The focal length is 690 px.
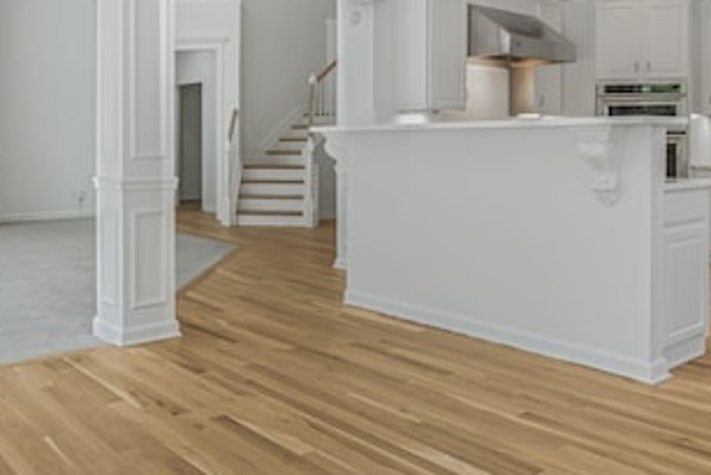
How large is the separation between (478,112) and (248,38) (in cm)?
430

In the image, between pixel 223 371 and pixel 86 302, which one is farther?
pixel 86 302

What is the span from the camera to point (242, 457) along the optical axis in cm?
241

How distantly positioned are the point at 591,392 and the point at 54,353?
2469mm

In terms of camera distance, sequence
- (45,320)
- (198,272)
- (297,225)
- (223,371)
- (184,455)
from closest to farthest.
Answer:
1. (184,455)
2. (223,371)
3. (45,320)
4. (198,272)
5. (297,225)

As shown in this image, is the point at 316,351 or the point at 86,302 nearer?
the point at 316,351

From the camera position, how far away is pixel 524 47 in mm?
5820

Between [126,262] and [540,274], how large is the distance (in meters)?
2.14

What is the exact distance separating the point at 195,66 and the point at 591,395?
8.66 m

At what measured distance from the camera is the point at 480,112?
647 centimetres

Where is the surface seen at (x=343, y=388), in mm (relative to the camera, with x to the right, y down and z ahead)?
(-75, 640, 3160)

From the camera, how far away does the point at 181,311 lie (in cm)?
431

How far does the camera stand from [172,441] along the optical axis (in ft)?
8.16

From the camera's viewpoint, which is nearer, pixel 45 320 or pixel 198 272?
pixel 45 320

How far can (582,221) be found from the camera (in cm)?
372

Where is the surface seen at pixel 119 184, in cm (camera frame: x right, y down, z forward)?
(-123, -27, 345)

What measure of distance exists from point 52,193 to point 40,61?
68.7 inches

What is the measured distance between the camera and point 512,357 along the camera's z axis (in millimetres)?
3790

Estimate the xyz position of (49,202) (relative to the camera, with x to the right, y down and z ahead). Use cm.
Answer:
(-400, -42, 849)

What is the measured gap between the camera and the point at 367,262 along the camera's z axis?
469 cm

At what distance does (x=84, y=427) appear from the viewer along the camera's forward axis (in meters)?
2.53

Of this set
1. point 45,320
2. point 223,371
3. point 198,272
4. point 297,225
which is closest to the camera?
point 223,371

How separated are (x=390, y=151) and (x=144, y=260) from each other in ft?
5.73
